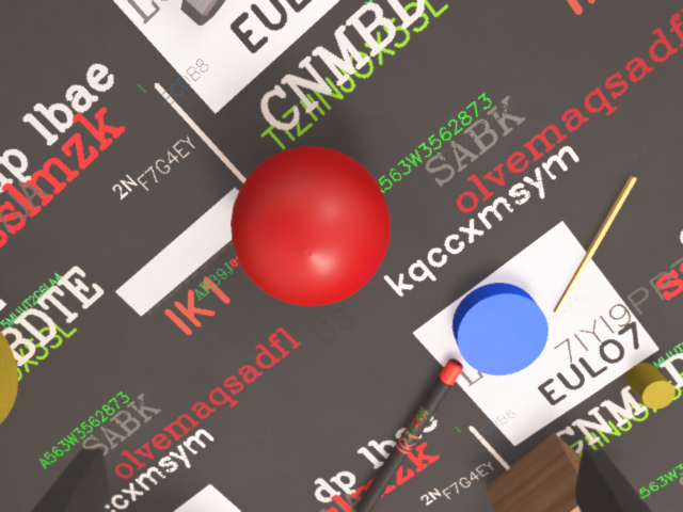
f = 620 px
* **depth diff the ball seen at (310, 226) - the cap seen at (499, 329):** -2.8 inches.
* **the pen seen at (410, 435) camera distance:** 12.9 inches.
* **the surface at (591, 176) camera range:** 11.4 inches.
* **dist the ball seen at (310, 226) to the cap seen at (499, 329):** 4.8 inches.
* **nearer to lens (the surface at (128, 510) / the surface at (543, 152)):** The surface at (543, 152).
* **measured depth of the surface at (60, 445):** 13.2 inches.
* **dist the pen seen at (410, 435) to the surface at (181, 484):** 5.1 inches.
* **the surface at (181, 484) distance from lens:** 13.6 inches.
